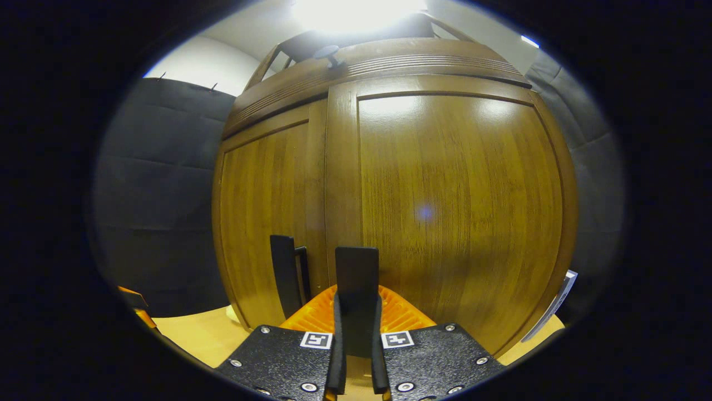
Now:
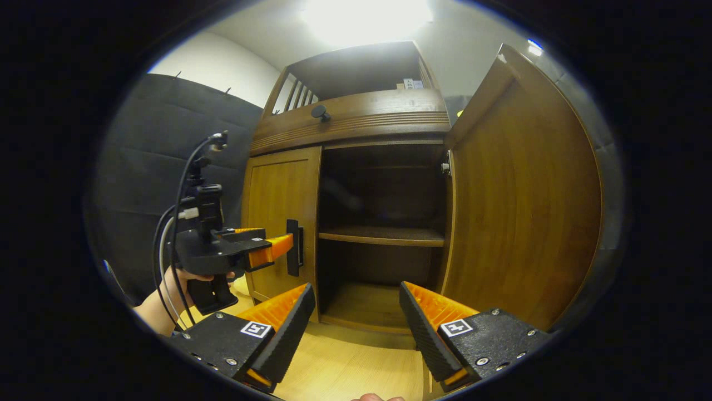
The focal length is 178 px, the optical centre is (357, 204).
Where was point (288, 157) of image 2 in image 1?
[273, 126]
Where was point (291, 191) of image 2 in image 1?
[277, 182]
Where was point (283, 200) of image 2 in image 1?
[264, 200]
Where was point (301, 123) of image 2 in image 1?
[298, 77]
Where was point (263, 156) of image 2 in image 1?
[239, 133]
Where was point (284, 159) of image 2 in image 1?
[267, 130]
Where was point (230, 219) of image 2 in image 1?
hidden
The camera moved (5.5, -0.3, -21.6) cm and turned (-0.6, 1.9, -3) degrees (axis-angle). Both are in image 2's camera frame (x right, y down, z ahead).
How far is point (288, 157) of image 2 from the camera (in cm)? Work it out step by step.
In image 1: (273, 126)
Lens distortion: too large to triangulate
Depth by eye ≈ 43.9 cm
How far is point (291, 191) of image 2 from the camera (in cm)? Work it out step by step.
In image 1: (277, 182)
Lens distortion: small
Without the rotation = (277, 182) rotated by (0.6, -1.9, 3) degrees = (271, 175)
Shift in x = 271 - 291 = -20 px
Pixels from centre = 271 - 357 = -86 px
Depth = (focal length × move right - pixels from centre × move ahead) / shift = (178 × 5.5 - (-86) × (-21.6)) / (-20) = (979 - 1857.6) / (-20) = -878.6 / (-20) = 43.9 cm
